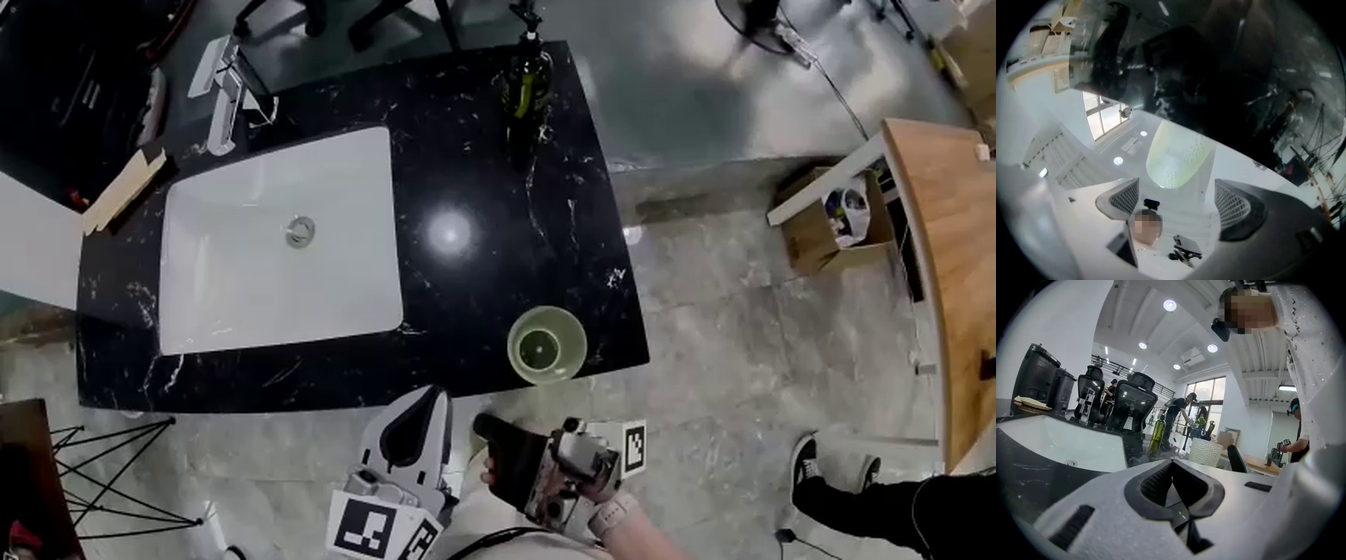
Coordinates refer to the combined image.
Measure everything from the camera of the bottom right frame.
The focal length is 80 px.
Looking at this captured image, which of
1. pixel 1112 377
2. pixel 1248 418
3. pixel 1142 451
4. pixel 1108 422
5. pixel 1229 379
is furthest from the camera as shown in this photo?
pixel 1112 377

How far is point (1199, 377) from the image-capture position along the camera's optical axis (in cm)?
512.6

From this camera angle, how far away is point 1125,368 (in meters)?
5.021

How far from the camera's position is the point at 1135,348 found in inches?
153.88

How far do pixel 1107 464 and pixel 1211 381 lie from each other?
5883 millimetres

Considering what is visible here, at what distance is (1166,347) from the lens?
386.6 centimetres

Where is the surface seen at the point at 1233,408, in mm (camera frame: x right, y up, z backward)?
(2885, 503, -3351)

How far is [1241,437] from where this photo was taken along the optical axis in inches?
111.71

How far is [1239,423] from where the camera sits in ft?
9.961

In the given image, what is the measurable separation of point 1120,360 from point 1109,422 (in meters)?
6.168

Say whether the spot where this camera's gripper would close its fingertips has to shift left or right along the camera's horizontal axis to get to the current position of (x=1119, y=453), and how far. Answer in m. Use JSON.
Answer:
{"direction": "left", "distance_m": 0.176}

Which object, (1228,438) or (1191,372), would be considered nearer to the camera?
(1228,438)

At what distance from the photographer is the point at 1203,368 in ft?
14.831

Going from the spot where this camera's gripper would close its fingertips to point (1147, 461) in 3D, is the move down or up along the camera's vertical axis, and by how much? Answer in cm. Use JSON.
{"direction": "down", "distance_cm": 6.9}

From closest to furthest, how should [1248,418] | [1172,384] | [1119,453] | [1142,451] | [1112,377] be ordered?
[1119,453] → [1142,451] → [1248,418] → [1112,377] → [1172,384]

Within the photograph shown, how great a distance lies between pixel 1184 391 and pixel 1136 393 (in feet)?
17.368

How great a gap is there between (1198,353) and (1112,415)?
5082 mm

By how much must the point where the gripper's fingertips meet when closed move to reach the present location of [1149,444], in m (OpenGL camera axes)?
(-0.114, -0.068, -0.266)

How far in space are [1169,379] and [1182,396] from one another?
1.625 m

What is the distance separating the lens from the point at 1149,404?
1.048m

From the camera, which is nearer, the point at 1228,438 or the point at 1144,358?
the point at 1228,438

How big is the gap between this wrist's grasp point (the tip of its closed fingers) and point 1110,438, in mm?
340

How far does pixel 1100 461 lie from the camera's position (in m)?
0.158

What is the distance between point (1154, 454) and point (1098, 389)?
45.11 inches

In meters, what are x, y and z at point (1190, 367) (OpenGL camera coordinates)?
(1.366, 3.674, -5.224)

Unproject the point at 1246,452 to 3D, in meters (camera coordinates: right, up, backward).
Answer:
(3.034, -1.351, -2.553)
